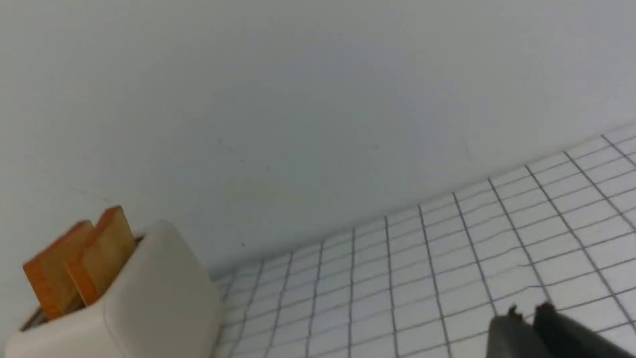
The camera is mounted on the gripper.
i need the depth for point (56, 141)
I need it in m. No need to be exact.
It's 0.79 metres away.
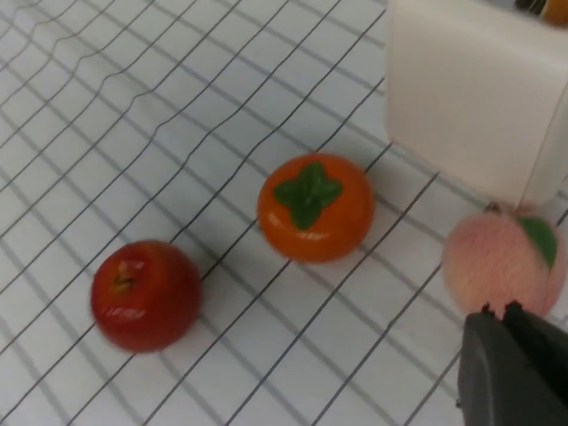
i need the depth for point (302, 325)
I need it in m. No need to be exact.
It's 0.42 metres away.
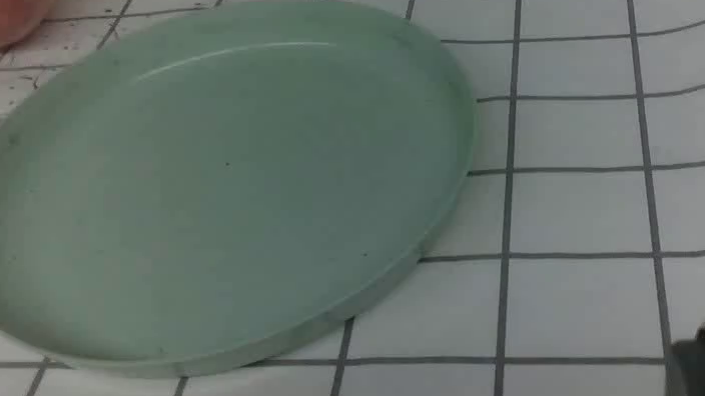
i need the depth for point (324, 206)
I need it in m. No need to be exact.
It's 0.32 metres away.
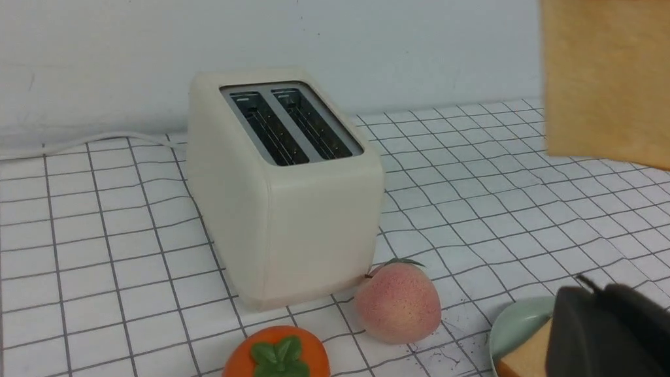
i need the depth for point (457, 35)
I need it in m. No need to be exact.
It's 0.88 metres away.
